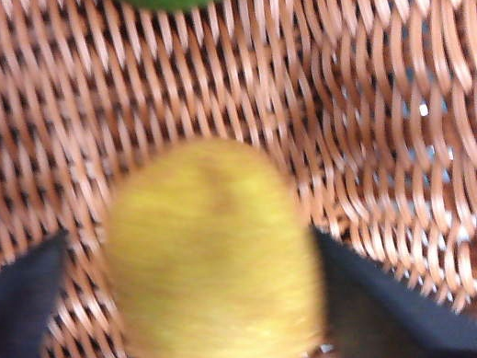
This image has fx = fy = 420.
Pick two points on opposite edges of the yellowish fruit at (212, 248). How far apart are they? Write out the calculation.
Real span ~ 5.5 cm
Edges: (104, 248), (315, 248)
Span in the image = 315 - 104 = 211 px
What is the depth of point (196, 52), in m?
0.137
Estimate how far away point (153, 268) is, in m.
0.099
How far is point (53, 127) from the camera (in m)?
0.137
